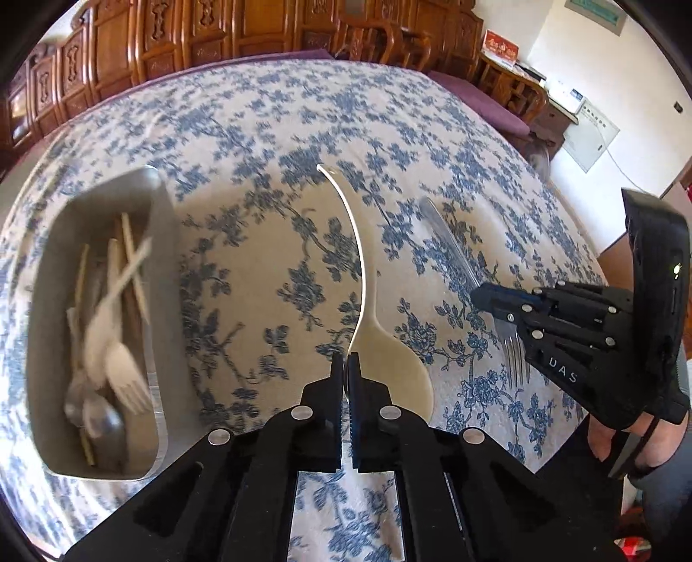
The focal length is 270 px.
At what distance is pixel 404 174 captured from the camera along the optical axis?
25.9 cm

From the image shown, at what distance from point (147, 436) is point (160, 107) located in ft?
1.57

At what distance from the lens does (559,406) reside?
169 mm

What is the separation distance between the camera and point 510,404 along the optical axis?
6.49 inches

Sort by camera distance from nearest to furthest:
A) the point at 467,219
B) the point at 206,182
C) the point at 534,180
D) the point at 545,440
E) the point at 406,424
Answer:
the point at 406,424, the point at 545,440, the point at 206,182, the point at 467,219, the point at 534,180

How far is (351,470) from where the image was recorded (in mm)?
132

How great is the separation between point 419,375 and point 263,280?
11.9 cm

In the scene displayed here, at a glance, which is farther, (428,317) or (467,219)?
(467,219)

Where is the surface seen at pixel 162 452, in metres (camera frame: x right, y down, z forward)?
(-0.080, 0.069, 0.080)

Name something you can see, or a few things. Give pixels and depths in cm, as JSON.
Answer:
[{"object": "white spoon", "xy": [391, 368], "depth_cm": 14.0}, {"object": "floral tablecloth", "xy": [268, 143], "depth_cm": 25.0}]

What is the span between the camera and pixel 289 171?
0.23 m

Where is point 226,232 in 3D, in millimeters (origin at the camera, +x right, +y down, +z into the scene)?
(-93, -48, 191)

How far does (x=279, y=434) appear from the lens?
67mm

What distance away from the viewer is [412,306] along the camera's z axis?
0.619 feet

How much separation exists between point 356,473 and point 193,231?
210mm

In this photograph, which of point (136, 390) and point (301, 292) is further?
point (301, 292)

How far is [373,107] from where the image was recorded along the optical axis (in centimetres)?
33.3

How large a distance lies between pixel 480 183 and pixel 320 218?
220 millimetres
